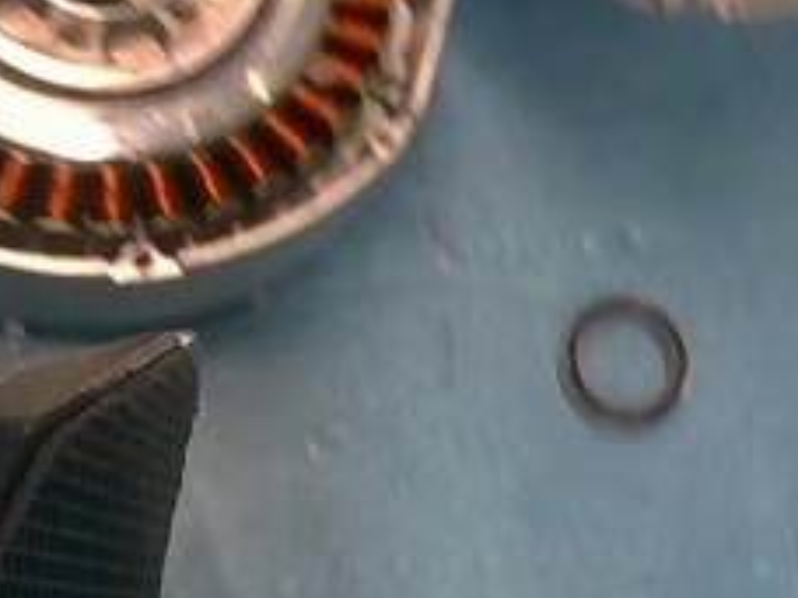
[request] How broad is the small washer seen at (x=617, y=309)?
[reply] 2.1 centimeters
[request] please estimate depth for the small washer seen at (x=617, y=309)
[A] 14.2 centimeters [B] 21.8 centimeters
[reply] B
